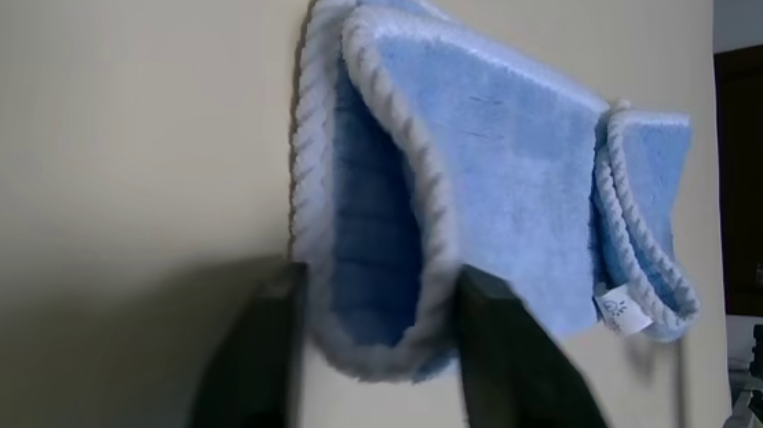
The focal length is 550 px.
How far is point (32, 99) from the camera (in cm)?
9.7
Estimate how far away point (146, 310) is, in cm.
11.1
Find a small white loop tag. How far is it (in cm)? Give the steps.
Location: (619, 311)
Edge pixels: (605, 291), (637, 332)
Size in the image = √((637 - 605)² + (332 - 291)²) = 52 px
Physical size ≈ 2.4 cm
Depth = focal length · physical size / size in the image = 550 · 2.4 / 52 = 25.4 cm
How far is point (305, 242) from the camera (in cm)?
13.7
